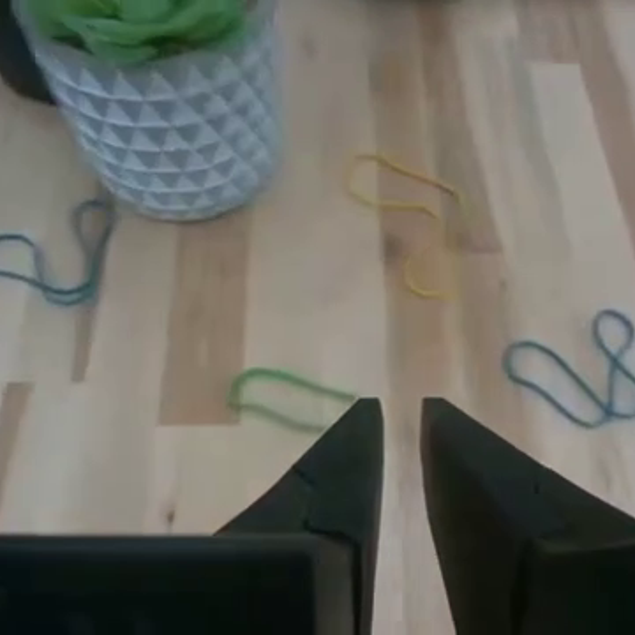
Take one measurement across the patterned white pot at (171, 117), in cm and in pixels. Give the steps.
Physical size ≈ 12.3 cm
Edge pixels: (60, 110), (279, 110)
Apparent size = 279 - 60 = 219 px
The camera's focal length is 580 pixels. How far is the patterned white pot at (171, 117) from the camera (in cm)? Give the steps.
Depth = focal length * physical size / apparent size = 580 * 12.3 / 219 = 32.6 cm
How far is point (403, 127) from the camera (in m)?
0.43
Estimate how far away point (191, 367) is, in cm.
33.8
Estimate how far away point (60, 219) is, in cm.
37.6
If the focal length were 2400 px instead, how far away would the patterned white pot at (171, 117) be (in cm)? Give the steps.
Depth = focal length * physical size / apparent size = 2400 * 12.3 / 219 = 134.8 cm
